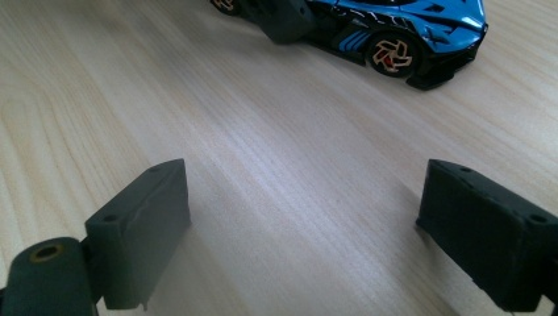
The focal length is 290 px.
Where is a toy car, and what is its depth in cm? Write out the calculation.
Position in the image: (417, 37)
Opposite edges: (316, 44), (479, 44)
Apparent span = 479 - 316 = 163 px
Actual span ~ 7.2 cm
Depth = focal length * actual span / apparent span = 290 * 7.2 / 163 = 12.8 cm
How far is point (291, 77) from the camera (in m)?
0.135
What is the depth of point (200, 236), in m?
0.100
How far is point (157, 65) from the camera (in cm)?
14.0
